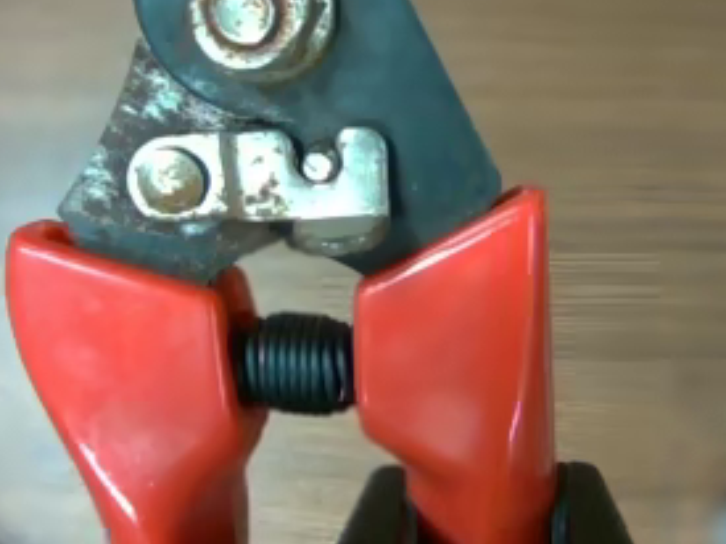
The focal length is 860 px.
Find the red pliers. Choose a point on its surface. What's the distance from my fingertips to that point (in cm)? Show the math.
Where the fingertips would meet: pixel (486, 507), depth ≈ 9.5 cm
Red pliers: pixel (289, 136), depth ≈ 7.6 cm
Ahead = object depth - fingertip depth = 7.6 - 9.5 = -1.9 cm
Right of the fingertips ≈ -1.7 cm
Down from the fingertips ≈ -4.0 cm
Straight-line distance = sqrt(ahead^2 + right^2 + down^2) = sqrt((-1.9)^2 + (-1.7)^2 + (-4.0)^2) = 4.7 cm
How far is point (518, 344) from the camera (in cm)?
7.7
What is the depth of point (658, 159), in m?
0.363
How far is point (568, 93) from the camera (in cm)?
36.7
